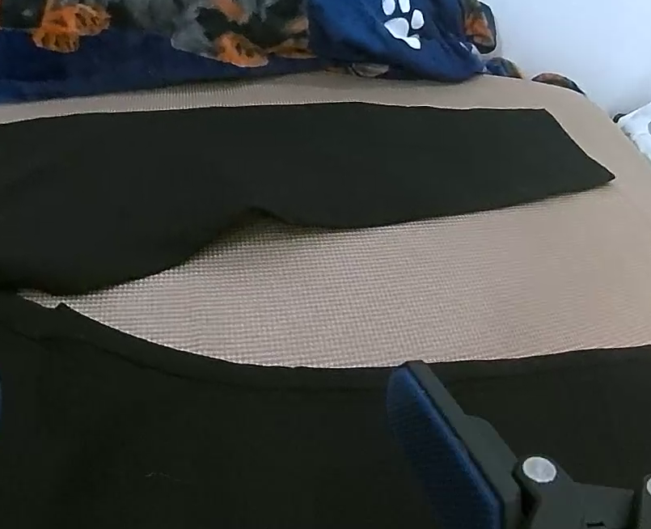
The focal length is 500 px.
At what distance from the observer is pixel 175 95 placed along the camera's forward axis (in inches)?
17.47

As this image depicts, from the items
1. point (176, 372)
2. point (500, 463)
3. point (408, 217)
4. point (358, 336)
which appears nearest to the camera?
point (500, 463)

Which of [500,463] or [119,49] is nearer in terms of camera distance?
[500,463]

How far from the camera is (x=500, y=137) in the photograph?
47.3 cm

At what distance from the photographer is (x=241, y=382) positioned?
0.246 m

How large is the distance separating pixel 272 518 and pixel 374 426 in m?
0.070

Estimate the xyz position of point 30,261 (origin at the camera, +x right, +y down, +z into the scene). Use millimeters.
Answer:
(-180, 1, 268)

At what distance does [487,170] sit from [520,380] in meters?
0.211

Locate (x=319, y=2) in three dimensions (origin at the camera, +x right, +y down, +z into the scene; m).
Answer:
(0.005, -0.249, 0.433)

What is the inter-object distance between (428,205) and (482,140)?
0.424 feet

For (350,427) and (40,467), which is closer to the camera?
(40,467)

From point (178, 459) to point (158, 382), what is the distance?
0.041 m

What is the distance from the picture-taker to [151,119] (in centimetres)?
39.1

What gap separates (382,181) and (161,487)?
27.6cm

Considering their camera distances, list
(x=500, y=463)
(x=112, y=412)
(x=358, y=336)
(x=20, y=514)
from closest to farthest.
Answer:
1. (x=500, y=463)
2. (x=20, y=514)
3. (x=112, y=412)
4. (x=358, y=336)

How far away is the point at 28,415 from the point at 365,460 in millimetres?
164

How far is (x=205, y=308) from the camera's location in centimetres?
28.8

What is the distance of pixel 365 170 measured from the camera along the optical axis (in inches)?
15.49

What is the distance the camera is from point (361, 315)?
30.6 cm

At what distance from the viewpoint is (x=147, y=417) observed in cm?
21.6

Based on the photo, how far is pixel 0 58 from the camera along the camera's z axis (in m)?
0.374

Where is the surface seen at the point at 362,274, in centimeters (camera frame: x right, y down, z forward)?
(2.5, 0.7, 32.8)

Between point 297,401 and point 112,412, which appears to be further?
point 297,401
